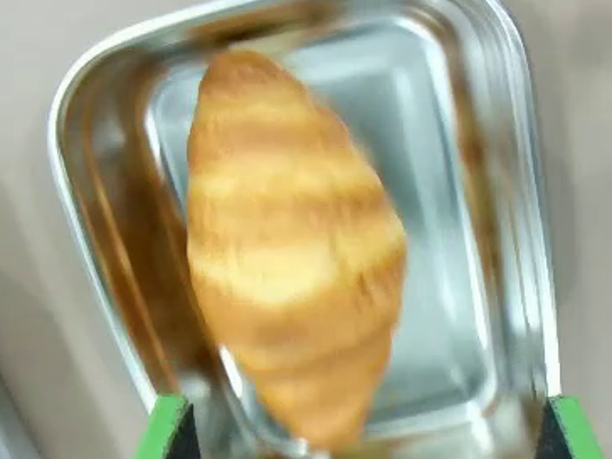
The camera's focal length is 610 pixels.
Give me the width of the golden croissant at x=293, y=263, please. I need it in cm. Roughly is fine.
7 centimetres.

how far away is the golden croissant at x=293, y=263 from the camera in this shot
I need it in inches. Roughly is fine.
7 inches.

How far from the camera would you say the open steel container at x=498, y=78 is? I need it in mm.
157 millimetres.

